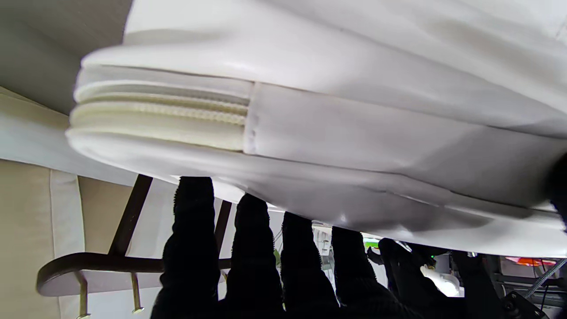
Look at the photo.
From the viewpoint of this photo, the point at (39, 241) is 11.9 in away.
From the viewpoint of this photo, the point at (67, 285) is 7.9 in away.
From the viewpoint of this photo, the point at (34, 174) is 12.3 in away.
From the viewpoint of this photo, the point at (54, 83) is 10.1 in away.
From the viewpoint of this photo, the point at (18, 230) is 11.4 in away.
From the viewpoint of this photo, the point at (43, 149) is 12.7 in away.
